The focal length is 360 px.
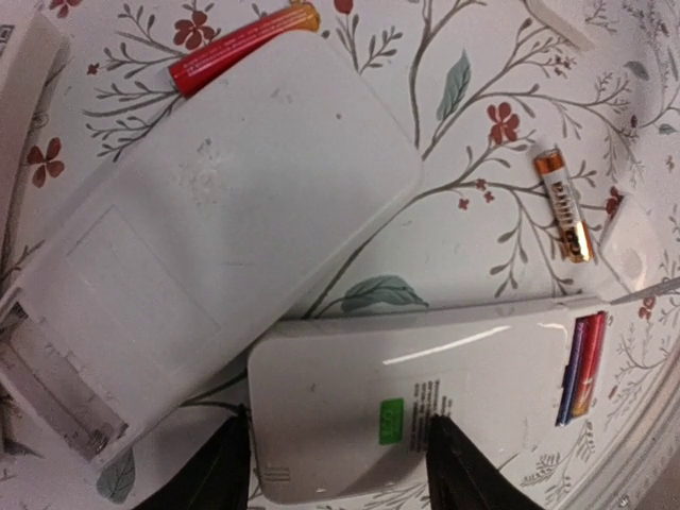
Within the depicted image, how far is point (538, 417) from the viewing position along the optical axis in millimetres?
105

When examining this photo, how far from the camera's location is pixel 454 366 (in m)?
0.094

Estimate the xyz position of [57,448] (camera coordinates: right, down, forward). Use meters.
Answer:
(-0.096, 0.068, 0.085)

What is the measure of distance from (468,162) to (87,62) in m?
0.122

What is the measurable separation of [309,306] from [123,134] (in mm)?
72

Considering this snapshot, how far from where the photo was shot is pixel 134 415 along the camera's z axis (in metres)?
0.076

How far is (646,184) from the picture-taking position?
0.439ft

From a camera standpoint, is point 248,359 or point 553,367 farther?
point 553,367

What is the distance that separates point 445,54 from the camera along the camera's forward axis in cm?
10.4

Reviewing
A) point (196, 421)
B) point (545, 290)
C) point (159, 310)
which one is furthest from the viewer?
point (545, 290)

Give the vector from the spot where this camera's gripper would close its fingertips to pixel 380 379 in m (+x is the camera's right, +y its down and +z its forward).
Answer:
(0.011, -0.019, -0.005)

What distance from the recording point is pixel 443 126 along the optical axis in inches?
4.16

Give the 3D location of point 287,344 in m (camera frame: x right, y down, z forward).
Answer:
(-0.012, 0.022, 0.083)

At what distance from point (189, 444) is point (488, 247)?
0.378ft

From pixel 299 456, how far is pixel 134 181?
80 mm

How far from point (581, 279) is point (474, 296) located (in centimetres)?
5.6

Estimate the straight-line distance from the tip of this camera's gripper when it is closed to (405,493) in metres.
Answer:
0.052

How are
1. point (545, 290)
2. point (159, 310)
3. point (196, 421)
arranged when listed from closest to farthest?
point (159, 310) → point (196, 421) → point (545, 290)

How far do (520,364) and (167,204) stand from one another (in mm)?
109

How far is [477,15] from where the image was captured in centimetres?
10.6

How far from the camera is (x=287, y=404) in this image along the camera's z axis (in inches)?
3.30

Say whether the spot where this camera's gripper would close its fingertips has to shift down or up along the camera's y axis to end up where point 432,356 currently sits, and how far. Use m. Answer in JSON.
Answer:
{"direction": "up", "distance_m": 0.024}

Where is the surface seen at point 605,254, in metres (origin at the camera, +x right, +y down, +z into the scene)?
(0.113, 0.002, 0.125)

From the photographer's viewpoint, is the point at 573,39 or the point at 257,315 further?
the point at 573,39

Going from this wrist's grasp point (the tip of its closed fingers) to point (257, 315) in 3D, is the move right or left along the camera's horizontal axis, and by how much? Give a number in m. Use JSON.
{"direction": "left", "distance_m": 0.018}

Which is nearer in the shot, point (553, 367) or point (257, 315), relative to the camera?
point (257, 315)

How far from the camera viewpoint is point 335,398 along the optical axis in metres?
0.086
